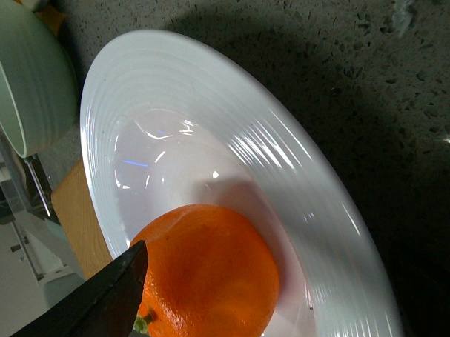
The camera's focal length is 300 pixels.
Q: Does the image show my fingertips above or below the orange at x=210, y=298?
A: above
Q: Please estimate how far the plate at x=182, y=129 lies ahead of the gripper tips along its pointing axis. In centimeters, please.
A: 6.2 centimeters
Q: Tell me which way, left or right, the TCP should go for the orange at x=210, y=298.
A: left
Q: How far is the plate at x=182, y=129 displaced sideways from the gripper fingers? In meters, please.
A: left: 0.035 meters
